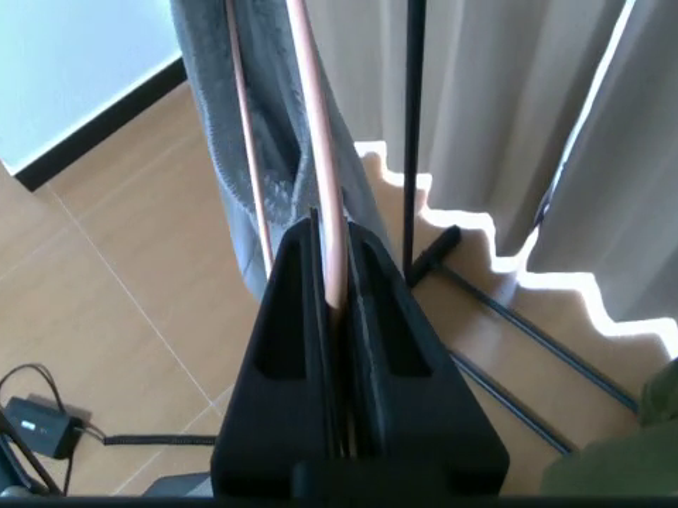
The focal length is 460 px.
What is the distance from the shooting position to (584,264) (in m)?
1.07

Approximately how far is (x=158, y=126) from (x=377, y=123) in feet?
2.53

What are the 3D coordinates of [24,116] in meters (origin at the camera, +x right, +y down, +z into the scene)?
(-1.049, -0.462, 1.428)

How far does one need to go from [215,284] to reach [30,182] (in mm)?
869

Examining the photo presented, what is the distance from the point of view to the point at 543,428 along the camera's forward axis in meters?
0.95

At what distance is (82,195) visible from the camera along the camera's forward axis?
1437mm

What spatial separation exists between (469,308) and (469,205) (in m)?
0.26

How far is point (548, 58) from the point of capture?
740 millimetres

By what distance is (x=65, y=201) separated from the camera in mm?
1437

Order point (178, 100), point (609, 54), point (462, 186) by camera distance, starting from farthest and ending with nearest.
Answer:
point (178, 100) > point (462, 186) > point (609, 54)

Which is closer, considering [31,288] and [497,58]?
[497,58]

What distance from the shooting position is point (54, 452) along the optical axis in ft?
3.32

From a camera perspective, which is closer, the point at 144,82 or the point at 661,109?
the point at 661,109

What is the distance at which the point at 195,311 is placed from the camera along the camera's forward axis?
1.18m

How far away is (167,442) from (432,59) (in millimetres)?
1012

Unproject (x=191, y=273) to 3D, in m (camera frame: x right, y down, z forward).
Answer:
(-0.407, 0.053, 1.236)

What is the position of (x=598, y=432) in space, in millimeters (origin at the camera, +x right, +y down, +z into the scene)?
(503, 349, 939)

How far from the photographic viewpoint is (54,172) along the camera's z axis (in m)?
1.51

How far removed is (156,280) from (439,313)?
30.11 inches

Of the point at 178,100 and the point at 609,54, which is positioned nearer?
the point at 609,54

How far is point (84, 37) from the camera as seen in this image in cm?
146.5

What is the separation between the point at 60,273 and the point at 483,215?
122.1 cm

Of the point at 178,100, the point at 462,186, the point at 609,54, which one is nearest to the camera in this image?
the point at 609,54
